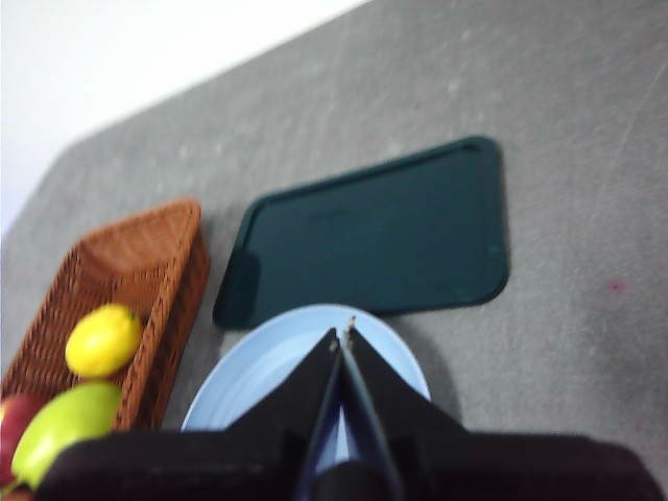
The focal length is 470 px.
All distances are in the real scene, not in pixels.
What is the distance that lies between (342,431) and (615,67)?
1.159 ft

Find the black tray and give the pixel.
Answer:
(365, 235)

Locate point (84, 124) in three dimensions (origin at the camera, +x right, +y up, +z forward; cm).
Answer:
(-51.9, 25.0, 95.0)

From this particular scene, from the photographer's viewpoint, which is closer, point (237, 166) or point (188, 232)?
point (188, 232)

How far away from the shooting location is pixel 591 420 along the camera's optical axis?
0.836ft

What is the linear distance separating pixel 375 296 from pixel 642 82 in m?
0.261

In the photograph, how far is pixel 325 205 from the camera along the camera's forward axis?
17.91 inches

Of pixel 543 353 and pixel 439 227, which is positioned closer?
pixel 543 353

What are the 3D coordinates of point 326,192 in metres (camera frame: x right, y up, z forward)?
(-0.016, 0.056, 0.465)

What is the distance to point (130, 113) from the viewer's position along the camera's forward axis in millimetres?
912

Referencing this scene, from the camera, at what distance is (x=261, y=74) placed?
2.341 feet

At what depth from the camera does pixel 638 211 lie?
1.000 ft

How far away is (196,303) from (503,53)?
38.4cm

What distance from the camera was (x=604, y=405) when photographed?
255mm

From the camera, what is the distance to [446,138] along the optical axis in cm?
42.9

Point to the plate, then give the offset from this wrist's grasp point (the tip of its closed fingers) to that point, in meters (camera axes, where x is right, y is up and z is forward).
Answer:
(272, 365), offset (-0.056, -0.063, 0.250)

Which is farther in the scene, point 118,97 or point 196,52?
point 118,97

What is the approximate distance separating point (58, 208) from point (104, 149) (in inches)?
5.29

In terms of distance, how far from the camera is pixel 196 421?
358 mm
